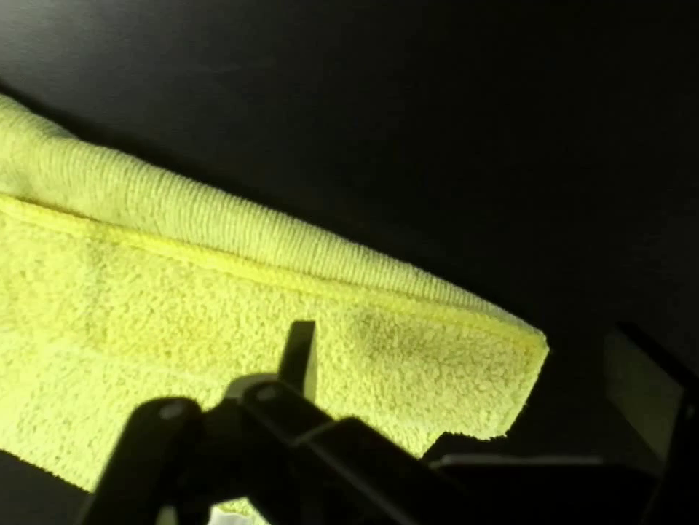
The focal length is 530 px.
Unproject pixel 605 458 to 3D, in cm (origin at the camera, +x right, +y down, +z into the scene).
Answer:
(10.5, 8.0, 21.7)

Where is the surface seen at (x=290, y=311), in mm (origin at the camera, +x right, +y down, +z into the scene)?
(-21, 17, 189)

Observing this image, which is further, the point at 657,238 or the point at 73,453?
the point at 73,453

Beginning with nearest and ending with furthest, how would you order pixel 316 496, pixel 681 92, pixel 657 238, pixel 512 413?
pixel 316 496
pixel 681 92
pixel 657 238
pixel 512 413

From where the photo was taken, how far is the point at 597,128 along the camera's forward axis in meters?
0.16

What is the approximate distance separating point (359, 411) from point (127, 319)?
94 millimetres

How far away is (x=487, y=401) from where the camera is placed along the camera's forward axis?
192 millimetres

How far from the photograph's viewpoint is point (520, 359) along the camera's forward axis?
0.605 ft

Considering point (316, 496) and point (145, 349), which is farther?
point (145, 349)

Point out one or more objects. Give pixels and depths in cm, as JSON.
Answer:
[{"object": "towel", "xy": [147, 306], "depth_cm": 19.8}]

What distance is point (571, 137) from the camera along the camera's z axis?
0.16 m

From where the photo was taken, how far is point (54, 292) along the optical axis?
0.20 meters

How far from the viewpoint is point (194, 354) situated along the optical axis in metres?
0.20

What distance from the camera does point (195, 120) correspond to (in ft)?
0.58

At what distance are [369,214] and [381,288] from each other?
1.02 inches

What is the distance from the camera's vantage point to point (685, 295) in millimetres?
180

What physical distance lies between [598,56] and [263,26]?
9.7 centimetres
